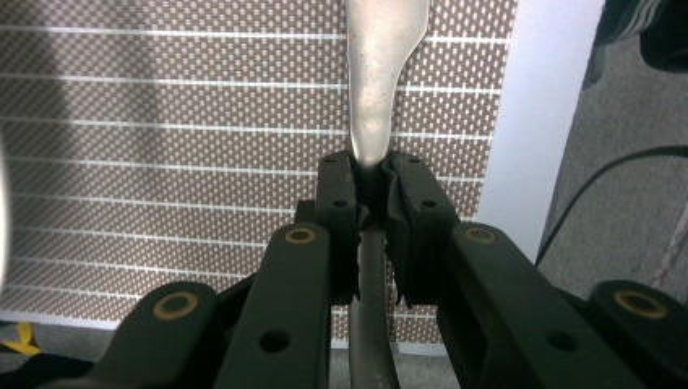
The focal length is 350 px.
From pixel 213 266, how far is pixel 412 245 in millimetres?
86

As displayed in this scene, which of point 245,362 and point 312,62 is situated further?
point 312,62

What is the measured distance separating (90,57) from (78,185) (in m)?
0.045

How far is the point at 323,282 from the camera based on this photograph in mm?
62

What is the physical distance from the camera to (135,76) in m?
0.108

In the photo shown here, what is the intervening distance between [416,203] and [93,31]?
4.19 inches

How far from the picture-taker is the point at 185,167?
11.8cm

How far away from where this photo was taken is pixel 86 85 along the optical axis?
10.9cm

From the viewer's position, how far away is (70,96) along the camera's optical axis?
11.1 cm

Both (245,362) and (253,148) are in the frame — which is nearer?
(245,362)

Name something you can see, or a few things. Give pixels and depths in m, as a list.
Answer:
- silver table knife (374,89): 0.106 m

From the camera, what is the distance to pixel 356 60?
0.340ft

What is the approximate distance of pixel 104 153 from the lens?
117 millimetres

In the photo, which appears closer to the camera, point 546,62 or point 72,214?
point 546,62

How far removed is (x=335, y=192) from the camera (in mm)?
86

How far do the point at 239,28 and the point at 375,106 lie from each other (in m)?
0.045

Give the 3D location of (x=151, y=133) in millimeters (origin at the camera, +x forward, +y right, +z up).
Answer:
(114, -63, 20)

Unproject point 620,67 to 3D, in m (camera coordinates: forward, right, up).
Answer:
(0.619, 0.490, 0.226)
